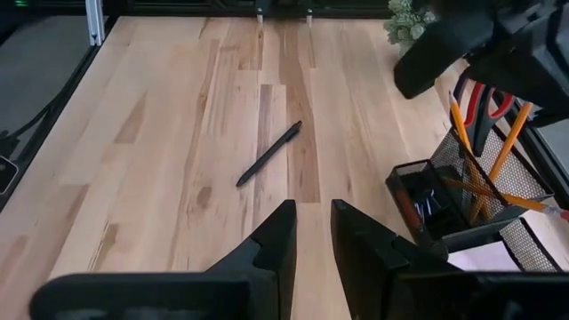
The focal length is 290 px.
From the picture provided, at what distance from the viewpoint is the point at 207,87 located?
49.1 cm

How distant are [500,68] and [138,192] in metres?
0.40

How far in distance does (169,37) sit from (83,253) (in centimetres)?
42.7

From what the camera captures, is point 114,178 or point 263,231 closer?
point 263,231

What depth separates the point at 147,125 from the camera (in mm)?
439

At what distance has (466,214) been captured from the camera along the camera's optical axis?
0.33 m

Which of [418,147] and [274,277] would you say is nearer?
[274,277]

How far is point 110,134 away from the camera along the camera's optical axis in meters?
0.43

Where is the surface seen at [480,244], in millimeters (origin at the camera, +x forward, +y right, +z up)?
(336, 223, -99)

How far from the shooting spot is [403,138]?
0.44m

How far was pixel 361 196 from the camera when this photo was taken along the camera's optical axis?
1.247ft

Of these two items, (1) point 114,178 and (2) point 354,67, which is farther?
(2) point 354,67

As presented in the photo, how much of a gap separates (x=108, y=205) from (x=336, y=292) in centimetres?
29.7

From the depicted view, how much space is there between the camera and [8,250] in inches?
12.85

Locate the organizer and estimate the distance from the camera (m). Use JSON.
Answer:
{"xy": [462, 209], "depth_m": 0.334}

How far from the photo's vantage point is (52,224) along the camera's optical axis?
345 mm

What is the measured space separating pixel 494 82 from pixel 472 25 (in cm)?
5.4

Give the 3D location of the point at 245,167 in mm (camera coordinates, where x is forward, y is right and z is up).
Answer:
(401, -61, -9)
